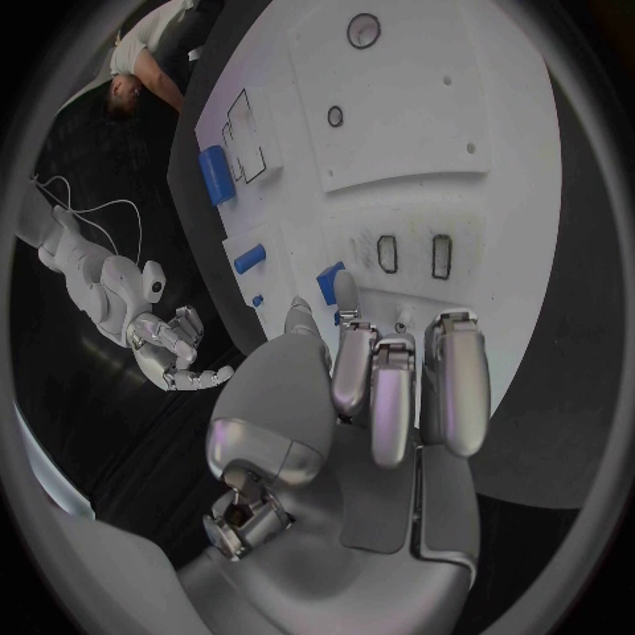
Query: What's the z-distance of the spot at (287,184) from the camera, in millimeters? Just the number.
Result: 148
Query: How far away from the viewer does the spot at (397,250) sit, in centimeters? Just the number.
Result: 11.2
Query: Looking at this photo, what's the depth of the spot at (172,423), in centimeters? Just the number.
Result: 79.3
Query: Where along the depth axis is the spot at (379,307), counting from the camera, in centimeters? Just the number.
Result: 15.4
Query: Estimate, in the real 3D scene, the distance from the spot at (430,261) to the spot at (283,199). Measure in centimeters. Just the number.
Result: 13.8
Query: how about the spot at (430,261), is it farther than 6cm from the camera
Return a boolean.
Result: True
